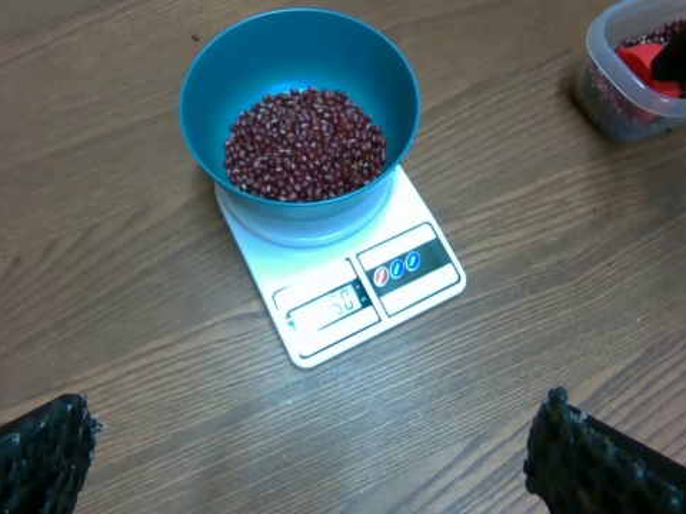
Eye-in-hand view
Prompt: What's the horizontal offset of the display near (x=337, y=304) from the tool tip in this view?
Response: right 0.015 m

Prompt: Does the hand's line of travel pass the blue bowl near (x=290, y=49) at a distance of 0.03 m or less?
Response: no

Prompt: Horizontally speaking, is the white scale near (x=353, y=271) right of the tool tip?
Response: yes

Prompt: tcp to the white scale along the approach axis, how far
Response: 0.252 m

Prompt: how far do I still have to push forward to be even with the display near (x=337, y=304)
Response: 0.234 m

